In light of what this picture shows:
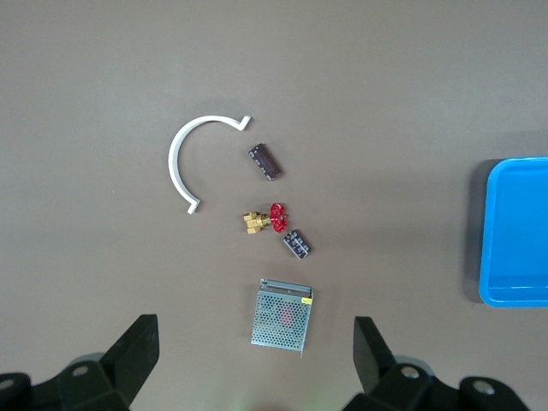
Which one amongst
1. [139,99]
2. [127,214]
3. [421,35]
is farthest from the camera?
[127,214]

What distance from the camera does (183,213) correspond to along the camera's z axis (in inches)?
24.26

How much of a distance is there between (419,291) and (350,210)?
20.6cm

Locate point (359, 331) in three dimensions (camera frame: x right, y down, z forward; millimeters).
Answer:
(35, 52, 140)

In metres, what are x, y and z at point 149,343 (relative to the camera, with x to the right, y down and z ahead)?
(-0.055, 0.058, 0.141)

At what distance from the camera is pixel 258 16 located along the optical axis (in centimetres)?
54.3

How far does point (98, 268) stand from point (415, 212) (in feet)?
2.00

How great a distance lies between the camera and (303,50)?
54.9cm

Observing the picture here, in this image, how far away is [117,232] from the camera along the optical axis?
630mm

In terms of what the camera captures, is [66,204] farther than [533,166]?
Yes

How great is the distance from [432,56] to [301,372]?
62.8cm

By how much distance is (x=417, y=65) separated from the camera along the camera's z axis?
1.785 feet

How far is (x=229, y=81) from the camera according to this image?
1.854 feet

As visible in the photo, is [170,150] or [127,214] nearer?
[170,150]

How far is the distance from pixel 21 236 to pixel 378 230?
68.3 cm

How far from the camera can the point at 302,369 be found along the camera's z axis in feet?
2.18

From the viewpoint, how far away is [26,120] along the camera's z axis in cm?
59.7

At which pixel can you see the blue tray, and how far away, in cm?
(514, 231), 58.5 cm
